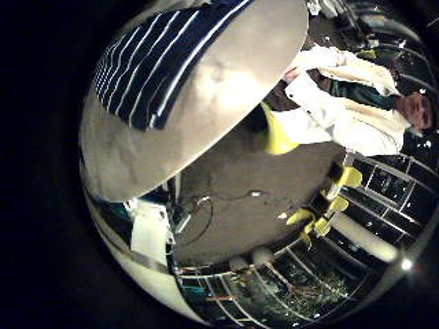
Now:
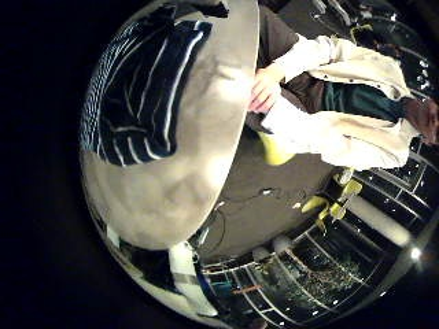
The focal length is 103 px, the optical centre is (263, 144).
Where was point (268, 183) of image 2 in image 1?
[258, 185]
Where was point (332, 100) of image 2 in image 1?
[337, 94]
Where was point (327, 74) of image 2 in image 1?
[333, 74]
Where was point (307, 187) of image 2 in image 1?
[296, 197]
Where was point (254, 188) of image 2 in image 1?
[243, 188]
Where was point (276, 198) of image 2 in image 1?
[264, 203]
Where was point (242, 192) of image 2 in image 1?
[230, 189]
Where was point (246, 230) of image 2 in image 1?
[226, 236]
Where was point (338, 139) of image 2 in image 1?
[344, 115]
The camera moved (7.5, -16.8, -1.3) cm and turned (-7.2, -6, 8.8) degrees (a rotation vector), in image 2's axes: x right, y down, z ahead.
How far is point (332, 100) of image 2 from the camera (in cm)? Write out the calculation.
In image 1: (337, 94)
Lens distortion: too large to triangulate
Depth ≈ 32.8 cm
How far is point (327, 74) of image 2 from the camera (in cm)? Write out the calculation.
In image 1: (333, 74)
Lens distortion: too large to triangulate
Depth ≈ 30.6 cm
